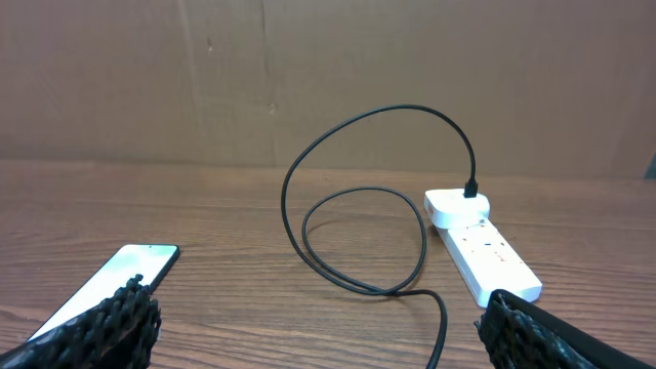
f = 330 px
true distance point 549,255 to point 112,278	50.1 centimetres
point 134,206 distance from viewpoint	51.6 centimetres
foreground pick, point 543,22 vs point 549,255	point 549,255
lens-to-point 55,150 distance	70.6 centimetres
